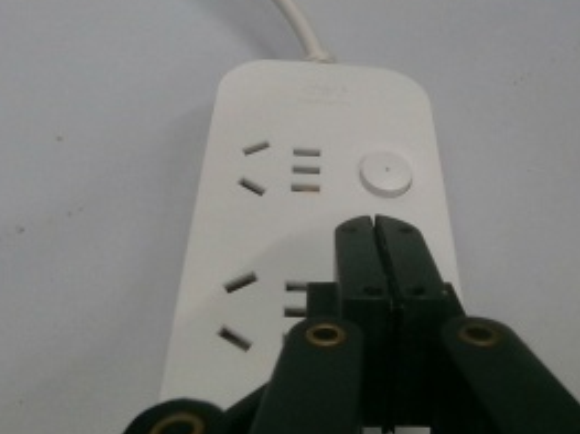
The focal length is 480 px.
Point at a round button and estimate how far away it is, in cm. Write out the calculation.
Location: (384, 166)
Opposite edges: (360, 175), (411, 175)
Apparent size = 411 - 360 = 51 px
Physical size ~ 1.4 cm
Depth = focal length * physical size / apparent size = 480 * 1.4 / 51 = 13.2 cm
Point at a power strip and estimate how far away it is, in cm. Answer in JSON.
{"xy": [323, 150], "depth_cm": 13.7}
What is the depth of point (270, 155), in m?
0.134
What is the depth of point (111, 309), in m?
0.137
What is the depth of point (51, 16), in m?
0.205
